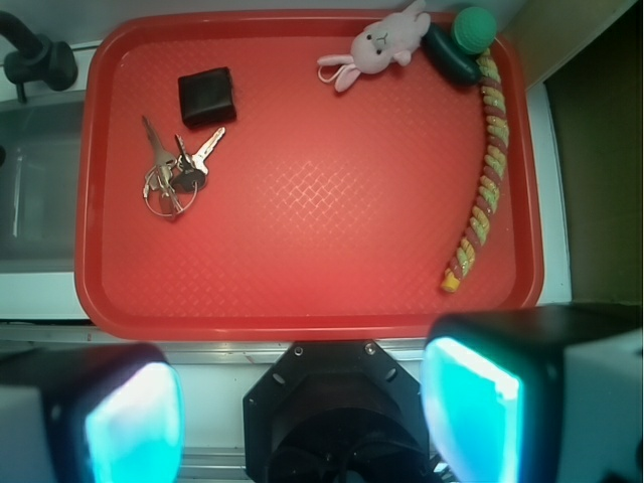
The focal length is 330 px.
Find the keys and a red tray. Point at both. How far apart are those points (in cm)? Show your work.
Keys: pixel (188, 181), depth ~ 29.8 cm
Red tray: pixel (301, 292), depth ~ 29.3 cm
Offset in the image plane ~ 14.2 cm
Depth offset = 29.8 - 29.3 = 0.5 cm
Straight-line distance = sqrt(offset in the image plane**2 + depth offset**2) = sqrt(14.2**2 + 0.5**2) = 14.2 cm
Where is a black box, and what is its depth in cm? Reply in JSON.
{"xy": [207, 97], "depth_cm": 28.4}
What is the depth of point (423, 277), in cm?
29.6
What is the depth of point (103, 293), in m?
0.287
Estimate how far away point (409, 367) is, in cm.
28.5
